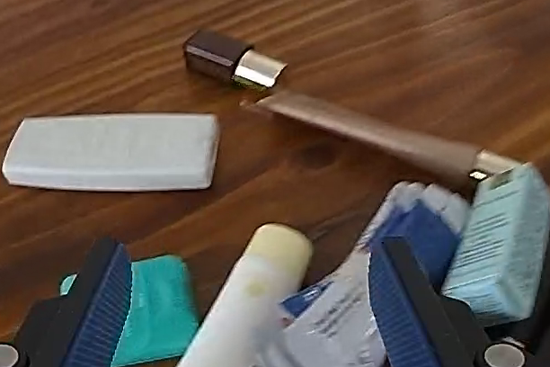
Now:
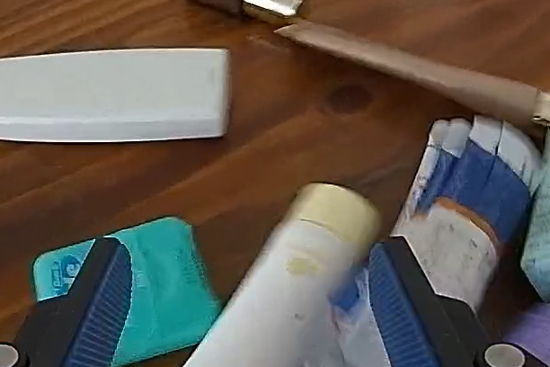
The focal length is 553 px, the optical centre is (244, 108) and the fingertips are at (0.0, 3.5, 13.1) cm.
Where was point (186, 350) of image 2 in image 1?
[173, 359]
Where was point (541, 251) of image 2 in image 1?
[461, 281]
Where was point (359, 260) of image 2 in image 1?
[304, 287]
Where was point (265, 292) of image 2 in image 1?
[230, 311]
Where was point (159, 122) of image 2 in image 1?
[158, 175]
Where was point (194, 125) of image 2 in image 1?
[186, 178]
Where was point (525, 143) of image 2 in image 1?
[456, 198]
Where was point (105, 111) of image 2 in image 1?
[116, 165]
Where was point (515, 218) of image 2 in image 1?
[444, 254]
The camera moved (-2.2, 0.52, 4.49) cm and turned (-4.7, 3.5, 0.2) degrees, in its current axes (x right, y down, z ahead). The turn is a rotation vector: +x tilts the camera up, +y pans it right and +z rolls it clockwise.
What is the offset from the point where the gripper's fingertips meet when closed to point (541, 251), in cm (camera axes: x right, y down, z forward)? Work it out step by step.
Same point in image 1: (461, 281)
Lens distortion: too large to triangulate
Depth ≈ 13.7 cm
Right of the camera ≈ 8.4 cm
Down from the camera ≈ 4.0 cm
Offset = (right, down, depth) - fingertips = (8.4, 4.0, 13.7) - (0.0, 3.5, 13.1) = (8.4, 0.5, 0.6) cm
If I closed now, would that point be between the fingertips? no
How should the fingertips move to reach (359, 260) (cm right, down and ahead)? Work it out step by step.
Same point in image 1: (304, 287)
Lens distortion: small
Without the rotation = (304, 287) rotated by (4.7, -3.5, -0.2) degrees = (270, 237)
Parallax in x = 270 - 359 = -89 px
Pixels from centre = 270 - 244 = 26 px
Depth = (focal length × move right - pixels from centre × move ahead) / parallax = (553 × (-2.2) - 26 × 4.49) / (-89) = (-1216.6 - 116.74) / (-89) = -1333.34 / (-89) = 15.0 cm
Right of the camera ≈ 3.3 cm
Down from the camera ≈ 4.3 cm
Offset = (right, down, depth) - fingertips = (3.3, 4.3, 15.0) - (0.0, 3.5, 13.1) = (3.3, 0.8, 1.9) cm
If I closed now, would that point be between the fingertips? no
